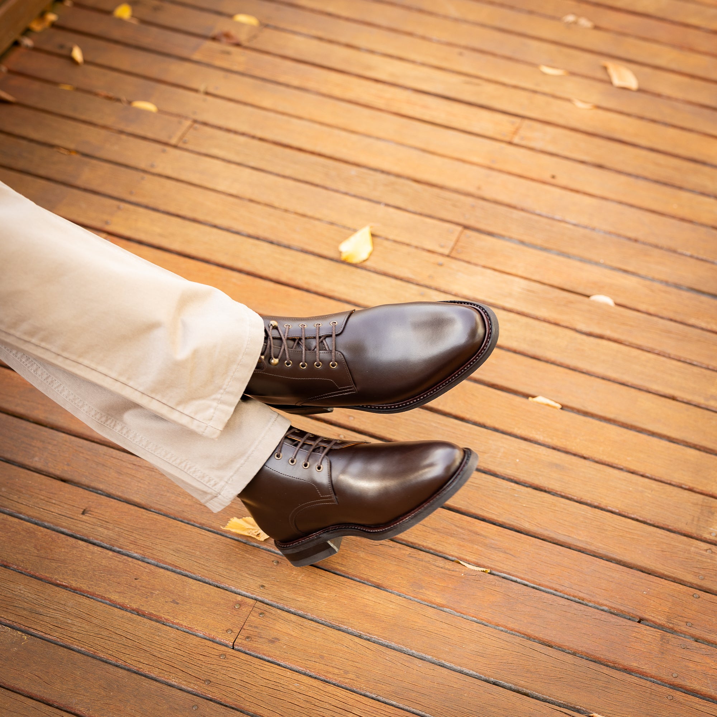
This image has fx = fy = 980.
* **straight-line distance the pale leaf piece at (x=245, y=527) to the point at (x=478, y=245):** 54.9 cm
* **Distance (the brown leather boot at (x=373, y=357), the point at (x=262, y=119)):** 64.9 cm
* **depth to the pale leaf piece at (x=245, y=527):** 119.1 cm
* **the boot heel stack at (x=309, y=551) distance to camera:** 113.7 cm
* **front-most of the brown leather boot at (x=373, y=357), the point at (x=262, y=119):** the brown leather boot at (x=373, y=357)
